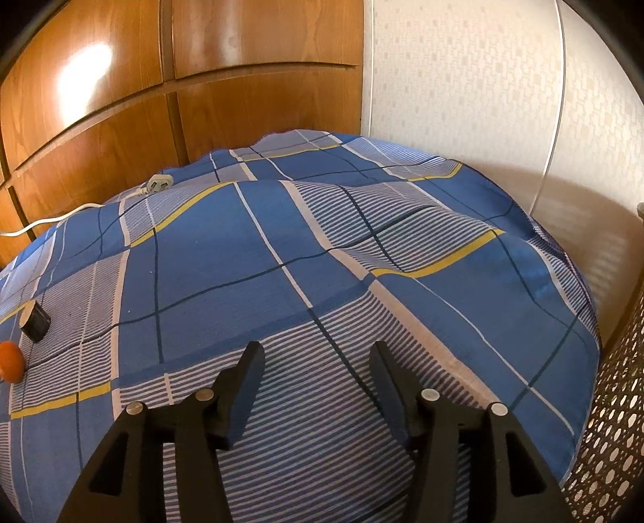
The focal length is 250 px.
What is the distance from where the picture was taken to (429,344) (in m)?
0.099

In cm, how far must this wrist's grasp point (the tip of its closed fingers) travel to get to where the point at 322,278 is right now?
4.8

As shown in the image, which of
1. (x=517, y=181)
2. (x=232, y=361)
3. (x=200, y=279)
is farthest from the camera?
(x=517, y=181)

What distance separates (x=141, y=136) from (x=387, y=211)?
407mm

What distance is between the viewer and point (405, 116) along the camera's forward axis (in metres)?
0.371

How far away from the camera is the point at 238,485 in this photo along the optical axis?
7.2 centimetres

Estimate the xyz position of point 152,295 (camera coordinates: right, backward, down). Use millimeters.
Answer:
(-118, -150, 11)

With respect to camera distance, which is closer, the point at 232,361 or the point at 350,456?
the point at 350,456

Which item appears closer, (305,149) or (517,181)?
(517,181)

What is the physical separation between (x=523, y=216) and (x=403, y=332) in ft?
0.821

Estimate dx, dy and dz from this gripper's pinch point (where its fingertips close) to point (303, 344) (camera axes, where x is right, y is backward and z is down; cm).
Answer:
(-0.8, 0.3, -0.4)

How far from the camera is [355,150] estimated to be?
35.0 cm

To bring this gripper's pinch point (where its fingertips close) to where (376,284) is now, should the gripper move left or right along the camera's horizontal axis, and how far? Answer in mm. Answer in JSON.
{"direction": "right", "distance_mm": 34}

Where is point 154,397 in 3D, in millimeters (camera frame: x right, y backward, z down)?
(-84, -98, 61)

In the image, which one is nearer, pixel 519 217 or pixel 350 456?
pixel 350 456

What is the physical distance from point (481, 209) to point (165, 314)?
0.332 metres

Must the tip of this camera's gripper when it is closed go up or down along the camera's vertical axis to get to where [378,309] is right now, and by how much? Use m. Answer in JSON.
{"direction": "up", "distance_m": 0.021}

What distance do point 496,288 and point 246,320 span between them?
6.64 inches

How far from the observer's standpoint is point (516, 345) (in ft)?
0.359

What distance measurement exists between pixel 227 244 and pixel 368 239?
111 millimetres

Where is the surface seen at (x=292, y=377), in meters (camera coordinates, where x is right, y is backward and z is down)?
(-0.012, -0.112, 0.046)

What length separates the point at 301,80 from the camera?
352mm

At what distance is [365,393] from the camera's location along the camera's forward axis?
0.105 m

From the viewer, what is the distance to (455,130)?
295 millimetres

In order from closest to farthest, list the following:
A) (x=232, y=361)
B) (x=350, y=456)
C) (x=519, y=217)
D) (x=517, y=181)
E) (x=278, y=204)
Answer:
1. (x=350, y=456)
2. (x=232, y=361)
3. (x=278, y=204)
4. (x=519, y=217)
5. (x=517, y=181)

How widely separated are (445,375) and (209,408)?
89 mm

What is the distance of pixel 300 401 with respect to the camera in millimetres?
103
